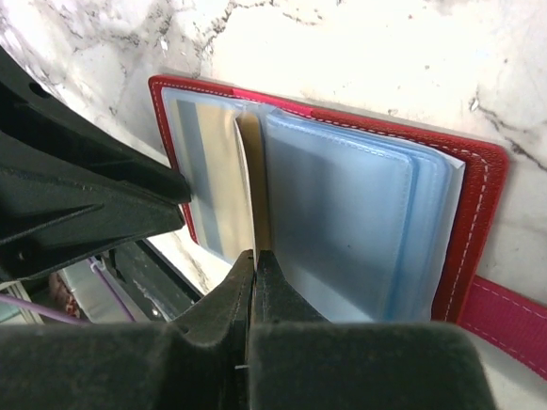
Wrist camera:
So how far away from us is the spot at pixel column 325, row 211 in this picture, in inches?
Estimated at 5.2 in.
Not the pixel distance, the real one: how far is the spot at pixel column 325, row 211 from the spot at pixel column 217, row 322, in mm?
~65 mm
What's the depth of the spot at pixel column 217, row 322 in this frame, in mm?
78 mm, roughly.
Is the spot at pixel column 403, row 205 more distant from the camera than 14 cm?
no
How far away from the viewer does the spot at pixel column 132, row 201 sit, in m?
It's roughly 0.162 m from the lens.
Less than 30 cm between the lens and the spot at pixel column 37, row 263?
yes
